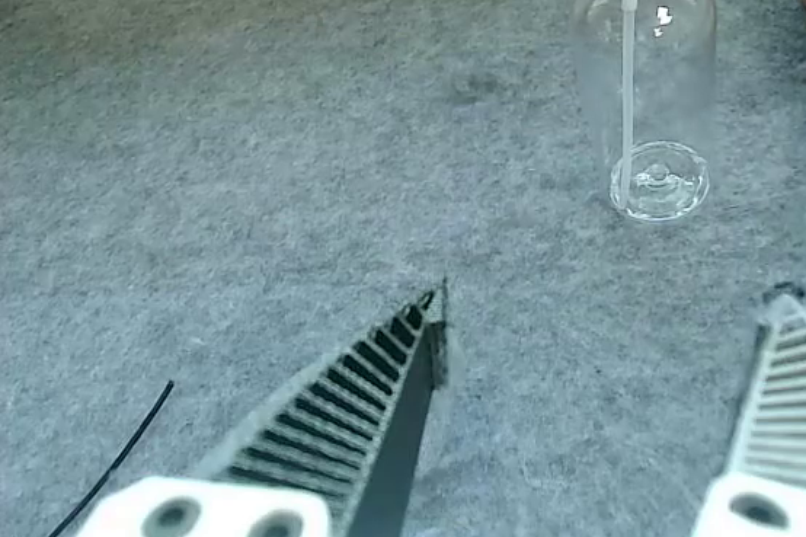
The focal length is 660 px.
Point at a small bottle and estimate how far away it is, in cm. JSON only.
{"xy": [645, 8], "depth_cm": 17.7}
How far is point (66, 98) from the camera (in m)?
0.406
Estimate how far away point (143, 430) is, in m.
0.252
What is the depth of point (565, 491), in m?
0.198
